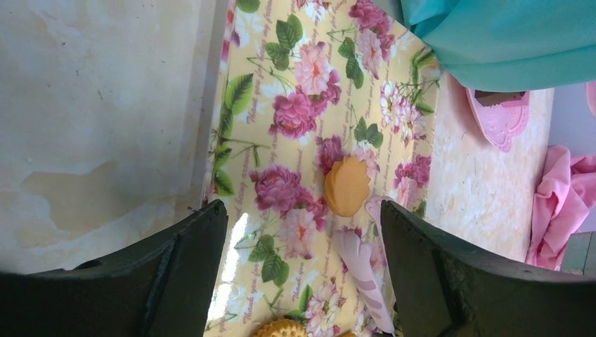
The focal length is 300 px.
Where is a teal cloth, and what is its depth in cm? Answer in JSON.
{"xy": [512, 45], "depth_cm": 19.0}
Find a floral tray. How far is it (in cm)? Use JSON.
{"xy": [329, 83], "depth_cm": 20.9}
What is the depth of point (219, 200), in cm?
14.8
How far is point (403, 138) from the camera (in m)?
0.273
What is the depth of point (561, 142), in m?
0.673
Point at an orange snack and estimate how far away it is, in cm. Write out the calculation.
Position in the image: (346, 179)
Opposite edges: (332, 211), (361, 161)
Span in pixels = √((361 - 332)² + (211 - 161)²) = 58 px
Real span ≈ 4.2 cm
Depth = focal length · real span / span in pixels = 300 · 4.2 / 58 = 21.7 cm
